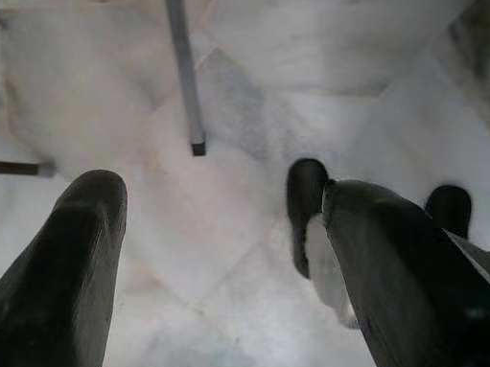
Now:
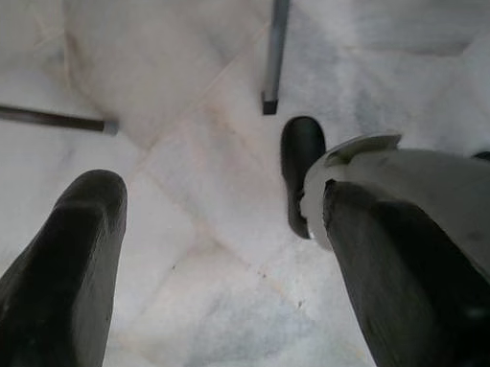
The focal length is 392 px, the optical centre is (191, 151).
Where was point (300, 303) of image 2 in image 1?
[237, 339]
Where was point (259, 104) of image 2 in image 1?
[189, 146]
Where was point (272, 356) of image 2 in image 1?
out of view
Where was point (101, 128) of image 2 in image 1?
[35, 173]
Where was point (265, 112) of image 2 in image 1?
[195, 153]
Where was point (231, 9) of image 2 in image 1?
[160, 55]
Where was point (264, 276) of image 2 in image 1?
[200, 313]
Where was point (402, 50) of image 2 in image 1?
[323, 91]
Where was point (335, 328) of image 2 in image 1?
[272, 364]
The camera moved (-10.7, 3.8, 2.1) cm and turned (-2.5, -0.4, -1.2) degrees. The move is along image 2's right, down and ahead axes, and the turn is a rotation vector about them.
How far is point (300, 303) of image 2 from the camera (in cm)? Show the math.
In image 1: (237, 339)
Lens distortion: small
Corrected for the turn = (237, 339) rotated by (2.5, 0.4, 1.2) degrees = (235, 319)
Disparity in x = 235 - 300 = -65 px
Pixels from centre = 235 - 191 = 44 px
Depth = (focal length * move right - pixels from centre * move ahead) / disparity = (392 * (-10.7) - 44 * 2.1) / (-65) = (-4194.4 - 92.4) / (-65) = -4286.8 / (-65) = 66.0 cm
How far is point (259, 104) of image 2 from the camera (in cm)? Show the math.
In image 1: (189, 146)
Lens distortion: small
Corrected for the turn = (189, 146) rotated by (2.5, 0.4, 1.2) degrees = (192, 129)
Disparity in x = 192 - 259 = -67 px
Pixels from centre = 192 - 191 = 1 px
Depth = (focal length * move right - pixels from centre * move ahead) / disparity = (392 * (-10.7) - 1 * 2.1) / (-67) = (-4194.4 - 2.1) / (-67) = -4196.5 / (-67) = 62.6 cm
